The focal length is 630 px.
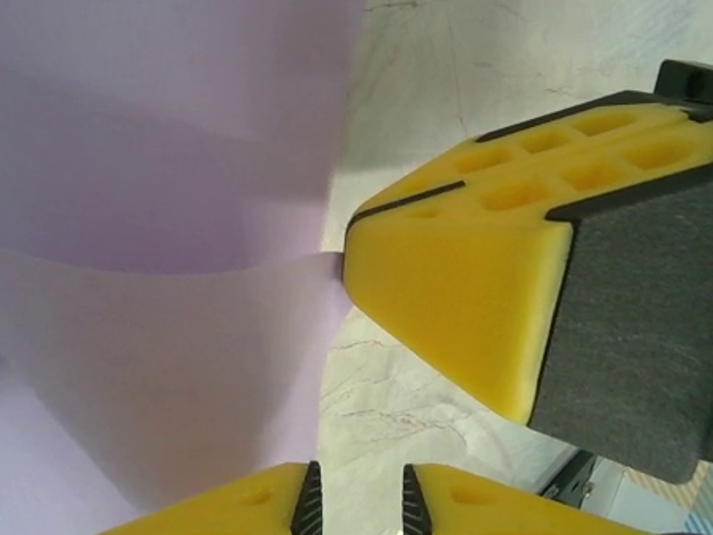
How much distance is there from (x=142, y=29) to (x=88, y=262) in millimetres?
40

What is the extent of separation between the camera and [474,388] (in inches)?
3.95

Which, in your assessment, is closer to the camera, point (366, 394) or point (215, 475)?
point (215, 475)

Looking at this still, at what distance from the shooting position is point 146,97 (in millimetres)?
104

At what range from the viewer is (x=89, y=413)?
0.382 ft

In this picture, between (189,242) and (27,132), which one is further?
(189,242)

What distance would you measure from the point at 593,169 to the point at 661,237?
0.065 feet

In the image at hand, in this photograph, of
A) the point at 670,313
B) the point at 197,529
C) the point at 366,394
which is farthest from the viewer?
the point at 366,394

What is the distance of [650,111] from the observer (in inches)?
4.53

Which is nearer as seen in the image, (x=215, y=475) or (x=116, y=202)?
(x=116, y=202)

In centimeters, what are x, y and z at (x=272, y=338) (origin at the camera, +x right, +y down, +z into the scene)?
(-2.0, 1.7, 15.1)

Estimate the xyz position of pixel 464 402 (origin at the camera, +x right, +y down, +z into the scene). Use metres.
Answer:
(0.045, 0.057, 0.263)

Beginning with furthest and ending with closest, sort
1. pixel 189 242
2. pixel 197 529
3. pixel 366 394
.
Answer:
pixel 366 394
pixel 189 242
pixel 197 529

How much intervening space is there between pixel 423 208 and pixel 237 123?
4.2cm

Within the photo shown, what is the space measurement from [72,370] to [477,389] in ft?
0.232

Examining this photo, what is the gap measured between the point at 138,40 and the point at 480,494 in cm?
8.5

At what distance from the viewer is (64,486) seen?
0.117 m

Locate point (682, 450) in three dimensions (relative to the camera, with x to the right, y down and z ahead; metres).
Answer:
(0.054, 0.030, 0.103)

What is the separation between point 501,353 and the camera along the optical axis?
95 mm

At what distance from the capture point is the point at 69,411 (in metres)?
0.113

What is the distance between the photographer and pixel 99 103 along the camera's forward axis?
0.098 m

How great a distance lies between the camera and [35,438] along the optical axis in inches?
4.30

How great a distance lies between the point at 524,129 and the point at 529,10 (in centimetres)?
8.8
